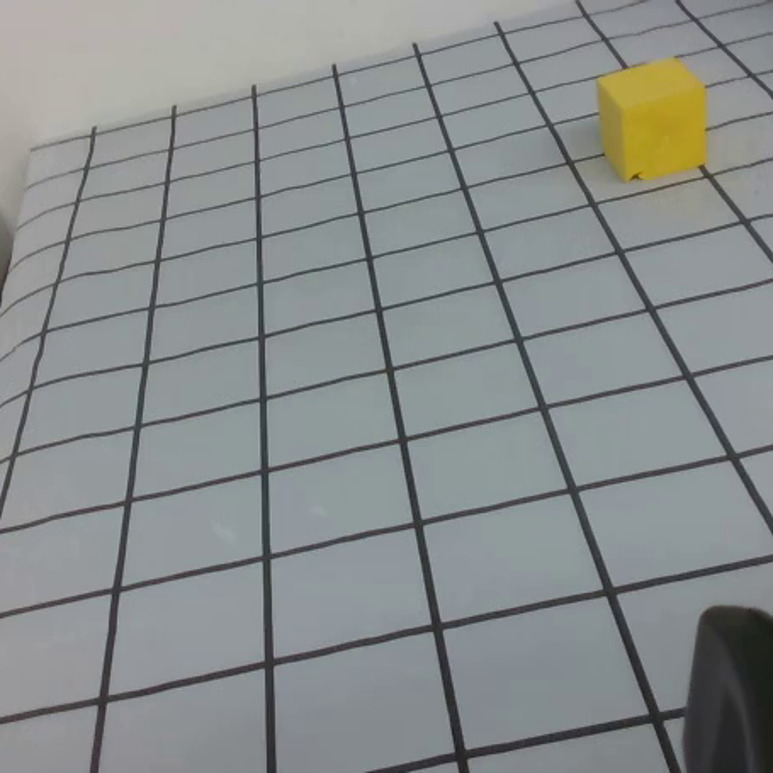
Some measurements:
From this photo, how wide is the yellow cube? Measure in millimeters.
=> 45
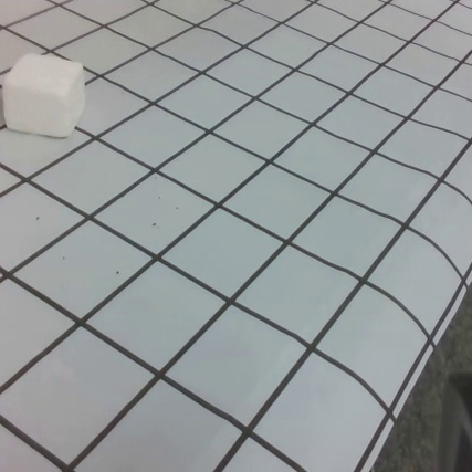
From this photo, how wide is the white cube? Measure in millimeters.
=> 45
